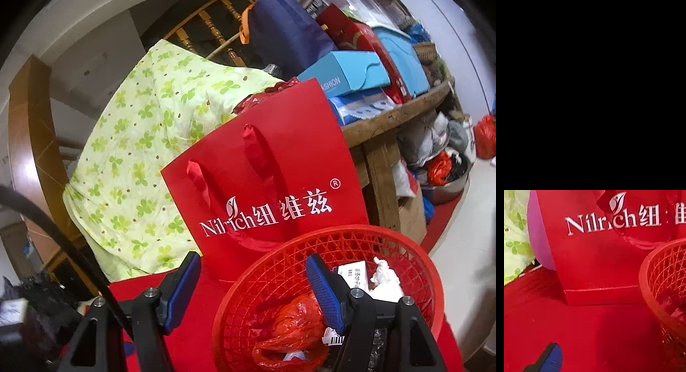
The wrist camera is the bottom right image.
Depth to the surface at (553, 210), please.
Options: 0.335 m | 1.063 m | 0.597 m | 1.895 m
0.335 m
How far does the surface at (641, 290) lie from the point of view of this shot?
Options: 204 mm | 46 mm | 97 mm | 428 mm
204 mm
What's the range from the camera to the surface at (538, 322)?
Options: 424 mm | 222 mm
424 mm
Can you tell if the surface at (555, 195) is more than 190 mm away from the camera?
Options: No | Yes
Yes
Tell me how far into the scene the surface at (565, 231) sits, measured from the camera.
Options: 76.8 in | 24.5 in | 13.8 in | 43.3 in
13.8 in
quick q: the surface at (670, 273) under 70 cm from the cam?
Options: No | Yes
Yes
